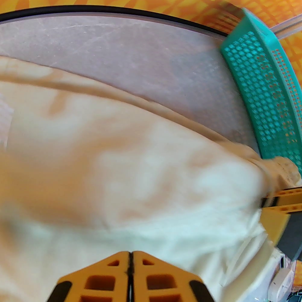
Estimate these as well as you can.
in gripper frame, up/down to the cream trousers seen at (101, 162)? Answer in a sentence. In the gripper's frame, the cream trousers seen at (101, 162) sits relative to its pointing line, up or down, at 0.8cm up.
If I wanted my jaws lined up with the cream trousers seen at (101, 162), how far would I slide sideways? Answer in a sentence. Taken left-right from the claw, the cream trousers seen at (101, 162) is located 0.9cm left.
